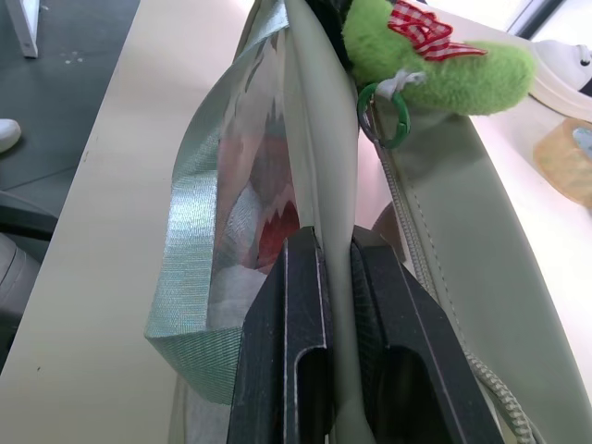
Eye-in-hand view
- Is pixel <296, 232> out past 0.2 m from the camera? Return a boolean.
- False
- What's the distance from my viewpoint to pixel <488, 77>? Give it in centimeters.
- 11.5 cm.
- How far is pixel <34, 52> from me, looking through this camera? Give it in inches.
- 41.4 in.
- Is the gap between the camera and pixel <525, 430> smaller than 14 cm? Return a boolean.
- True
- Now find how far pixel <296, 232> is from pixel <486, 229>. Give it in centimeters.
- 6.2 cm.
